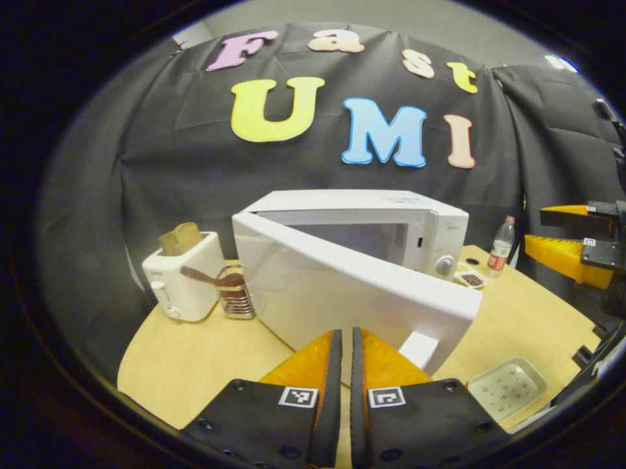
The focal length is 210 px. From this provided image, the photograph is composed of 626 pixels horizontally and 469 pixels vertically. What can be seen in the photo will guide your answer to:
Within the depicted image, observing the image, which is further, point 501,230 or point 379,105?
point 379,105

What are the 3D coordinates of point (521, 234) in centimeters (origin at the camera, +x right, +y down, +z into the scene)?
(118.0, -1.1, 74.6)

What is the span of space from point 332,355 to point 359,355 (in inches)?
0.63

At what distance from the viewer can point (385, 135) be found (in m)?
0.70

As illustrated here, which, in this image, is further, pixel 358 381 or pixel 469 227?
pixel 469 227

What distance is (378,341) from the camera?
11.3 cm

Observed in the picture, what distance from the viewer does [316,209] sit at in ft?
1.15

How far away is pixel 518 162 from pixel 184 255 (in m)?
1.58

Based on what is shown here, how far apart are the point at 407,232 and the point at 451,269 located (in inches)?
5.70

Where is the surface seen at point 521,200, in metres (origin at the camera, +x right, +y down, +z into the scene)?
(1.205, -0.254, 0.748)

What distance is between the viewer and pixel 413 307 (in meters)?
0.12

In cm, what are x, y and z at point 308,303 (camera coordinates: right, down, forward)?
(-0.7, 8.7, 22.0)

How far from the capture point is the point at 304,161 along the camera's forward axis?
0.72m

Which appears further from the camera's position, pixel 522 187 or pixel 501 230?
pixel 522 187

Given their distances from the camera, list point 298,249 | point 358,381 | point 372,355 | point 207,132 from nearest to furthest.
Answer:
point 358,381, point 372,355, point 298,249, point 207,132

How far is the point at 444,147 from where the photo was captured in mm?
721

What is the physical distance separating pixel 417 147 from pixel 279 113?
57.3 cm

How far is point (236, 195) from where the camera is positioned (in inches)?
28.59

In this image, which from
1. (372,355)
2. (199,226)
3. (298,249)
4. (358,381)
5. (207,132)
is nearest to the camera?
(358,381)

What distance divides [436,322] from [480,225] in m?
1.07

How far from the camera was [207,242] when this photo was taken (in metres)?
0.51

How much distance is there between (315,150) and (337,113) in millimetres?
190

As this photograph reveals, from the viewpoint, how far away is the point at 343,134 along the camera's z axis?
2.277 ft
